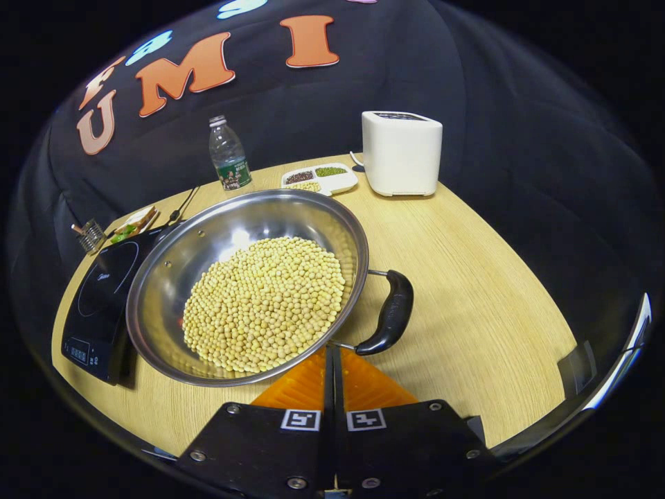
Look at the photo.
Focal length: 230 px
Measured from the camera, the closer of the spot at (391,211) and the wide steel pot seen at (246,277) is the wide steel pot seen at (246,277).
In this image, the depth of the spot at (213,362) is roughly 16.0 cm.
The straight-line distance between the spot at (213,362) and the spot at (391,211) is 33.1 cm.
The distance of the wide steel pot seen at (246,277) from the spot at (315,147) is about 57.4 cm.
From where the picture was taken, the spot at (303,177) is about 47.4 cm away.
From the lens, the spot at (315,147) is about 64.4 cm away.
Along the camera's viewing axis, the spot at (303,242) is 26.7 cm out.
